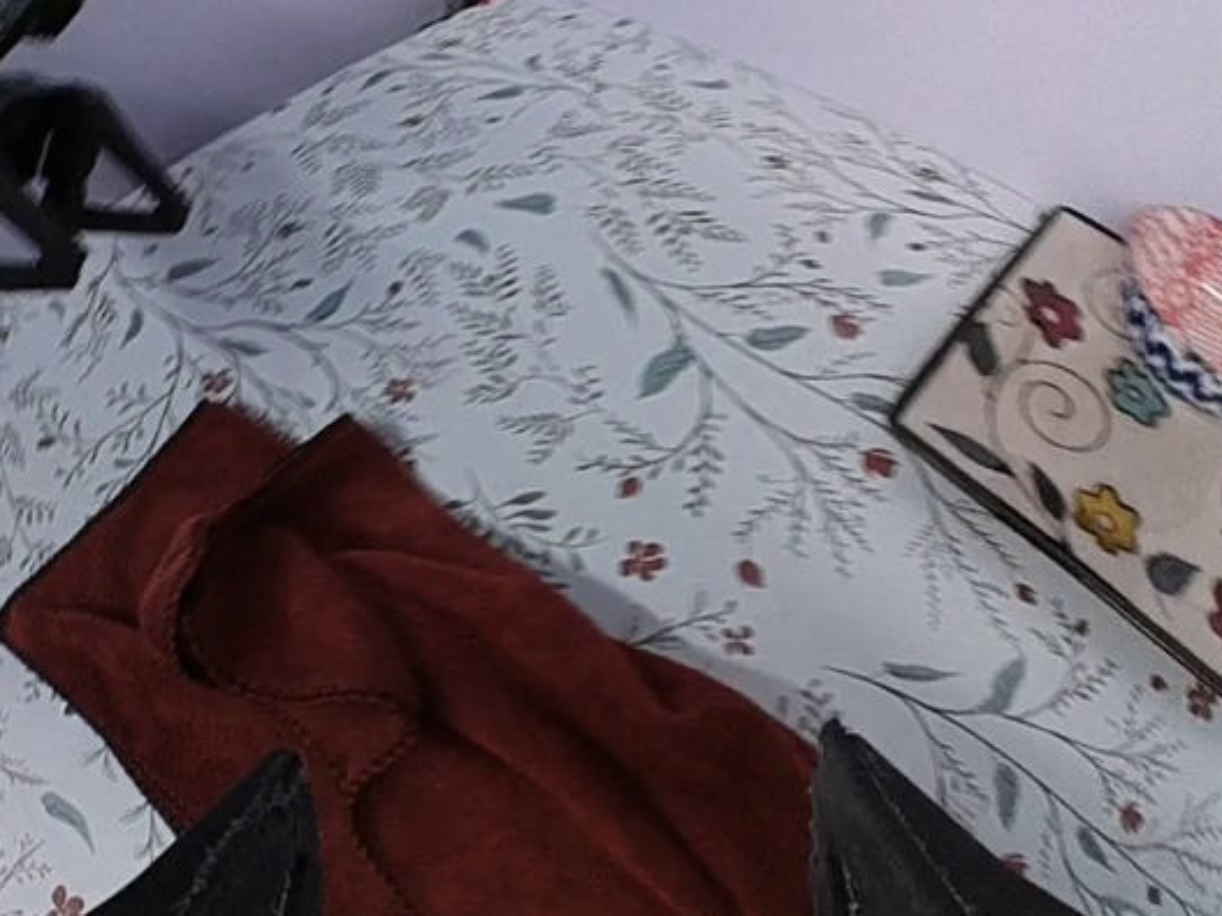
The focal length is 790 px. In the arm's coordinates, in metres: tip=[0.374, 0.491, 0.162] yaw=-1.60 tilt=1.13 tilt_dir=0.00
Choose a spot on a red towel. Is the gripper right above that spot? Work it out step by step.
Red towel: at (529, 780)
Where the gripper would land: (598, 868)
Offset right in the image: about -0.020 m
Offset up in the image: about 0.028 m
Image right, in the arm's axes = (cos(yaw), sin(yaw)) = (cos(-1.60), sin(-1.60)) = (-0.029, -1.000)
Image up, in the arm's axes = (-sin(yaw), cos(yaw)) = (1.000, -0.029)
Move = offset right * image right + offset up * image up = -0.020 * (-0.029, -1.000) + 0.028 * (1.000, -0.029) = (0.029, 0.019) m
Target = tip + move = (0.374, 0.491) + (0.029, 0.019) = (0.403, 0.510) m
Distance to move = sqrt(0.029^2 + 0.019^2) = 0.035 m
Lined up (within 0.02 m)? 0.035 >= 0.02, so no
